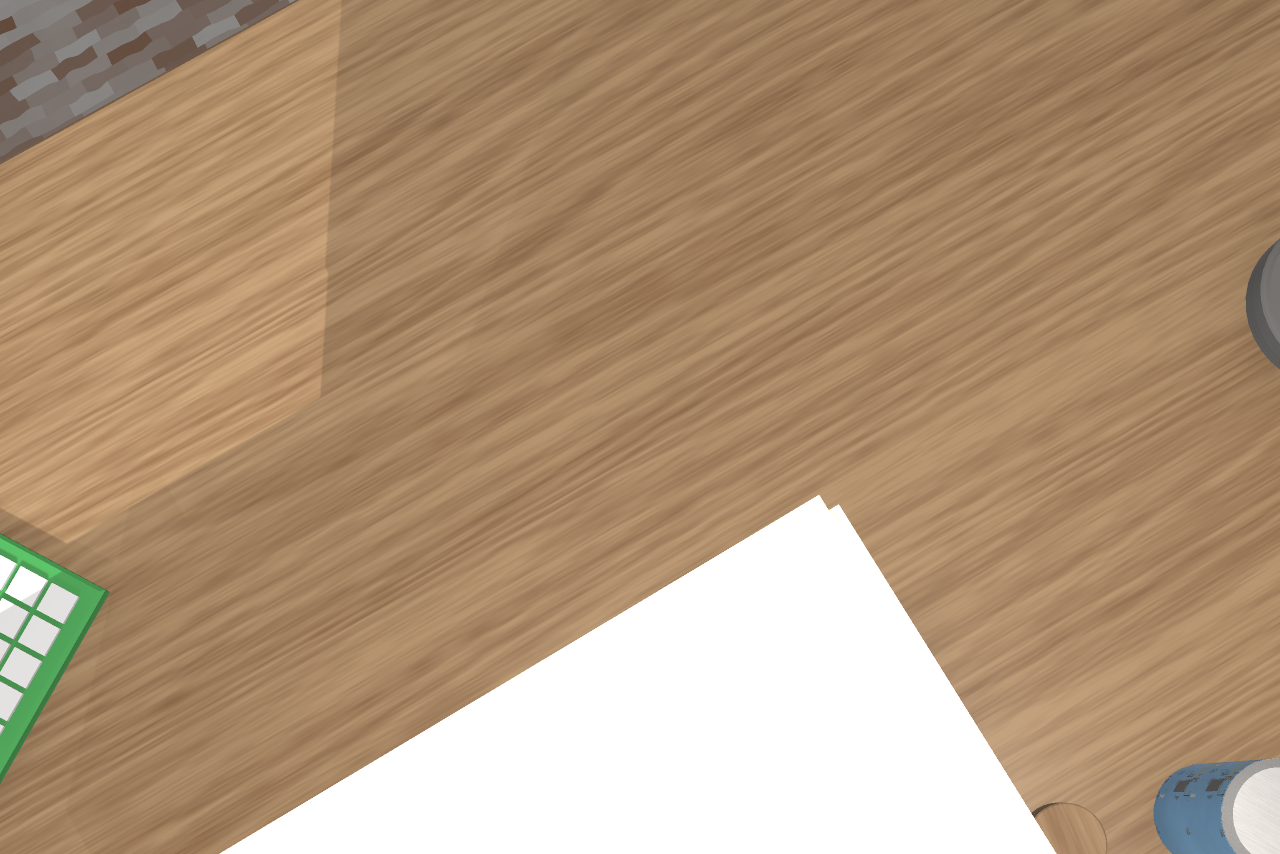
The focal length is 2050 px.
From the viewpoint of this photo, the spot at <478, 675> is 109 cm away.
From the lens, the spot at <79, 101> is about 180 cm away.
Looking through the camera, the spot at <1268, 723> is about 108 cm away.
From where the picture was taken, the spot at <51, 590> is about 108 cm away.
